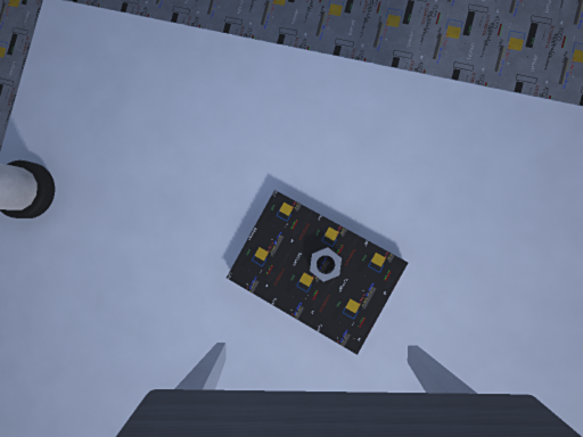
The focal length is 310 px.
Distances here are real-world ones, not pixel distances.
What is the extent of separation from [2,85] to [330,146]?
1938 millimetres

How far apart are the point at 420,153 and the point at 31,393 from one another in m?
0.689

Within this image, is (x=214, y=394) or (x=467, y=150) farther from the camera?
(x=467, y=150)

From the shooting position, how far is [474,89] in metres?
0.441

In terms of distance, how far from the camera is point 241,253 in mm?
436

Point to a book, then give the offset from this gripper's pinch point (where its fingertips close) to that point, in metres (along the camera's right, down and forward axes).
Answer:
[301, 290], offset (0.004, 0.048, 0.308)

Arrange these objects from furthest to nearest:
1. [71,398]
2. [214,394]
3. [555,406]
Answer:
[71,398]
[555,406]
[214,394]

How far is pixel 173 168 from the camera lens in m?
0.476

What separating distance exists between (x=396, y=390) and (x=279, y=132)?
15.87 inches

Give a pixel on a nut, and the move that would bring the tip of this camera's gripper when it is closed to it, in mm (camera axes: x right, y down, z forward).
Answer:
[329,273], offset (40, 21, 286)

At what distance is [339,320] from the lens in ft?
1.377

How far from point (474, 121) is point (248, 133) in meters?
0.323

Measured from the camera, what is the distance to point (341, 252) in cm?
42.4

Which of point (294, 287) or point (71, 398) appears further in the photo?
point (71, 398)

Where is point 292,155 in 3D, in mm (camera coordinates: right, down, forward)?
(1, -93, 460)

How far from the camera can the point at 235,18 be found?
1.461m

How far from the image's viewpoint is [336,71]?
0.460 metres

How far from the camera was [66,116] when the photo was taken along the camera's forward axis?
0.496m

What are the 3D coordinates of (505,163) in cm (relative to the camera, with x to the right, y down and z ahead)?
(29.6, -7.7, 43.3)
